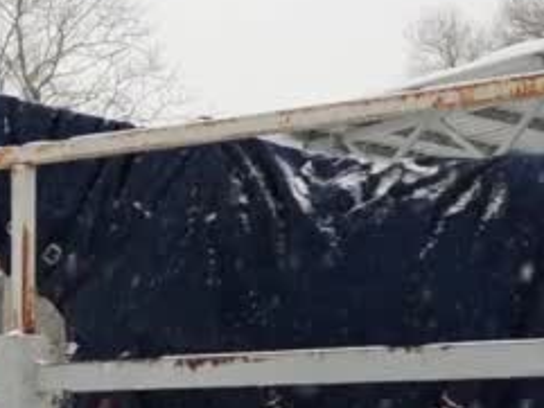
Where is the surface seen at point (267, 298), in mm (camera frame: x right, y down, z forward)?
(-10, 208, 2960)

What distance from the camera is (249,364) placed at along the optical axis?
2333 mm

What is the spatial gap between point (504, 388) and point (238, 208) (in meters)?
0.71

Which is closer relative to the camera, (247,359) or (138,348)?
(247,359)

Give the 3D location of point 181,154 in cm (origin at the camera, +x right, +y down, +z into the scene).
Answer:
(-21, -12, 316)

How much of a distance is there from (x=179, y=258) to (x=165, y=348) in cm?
21

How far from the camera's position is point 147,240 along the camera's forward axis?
3.07m

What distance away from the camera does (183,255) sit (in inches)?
118

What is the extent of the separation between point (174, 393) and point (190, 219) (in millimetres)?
401

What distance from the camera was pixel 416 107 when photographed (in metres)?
2.22

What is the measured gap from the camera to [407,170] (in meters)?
3.10

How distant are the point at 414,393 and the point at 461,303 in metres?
0.22

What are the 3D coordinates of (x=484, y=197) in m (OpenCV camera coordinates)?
(0.46, -0.01, 2.99)

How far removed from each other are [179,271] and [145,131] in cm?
55

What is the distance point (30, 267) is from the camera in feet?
8.47

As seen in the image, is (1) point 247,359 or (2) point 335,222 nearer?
(1) point 247,359

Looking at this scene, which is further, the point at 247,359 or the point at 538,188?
the point at 538,188

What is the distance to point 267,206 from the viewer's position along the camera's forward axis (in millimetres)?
3028

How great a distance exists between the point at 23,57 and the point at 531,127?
19498 mm

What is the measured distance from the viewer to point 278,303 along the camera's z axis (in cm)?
295

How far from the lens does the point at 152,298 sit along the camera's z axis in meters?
2.98
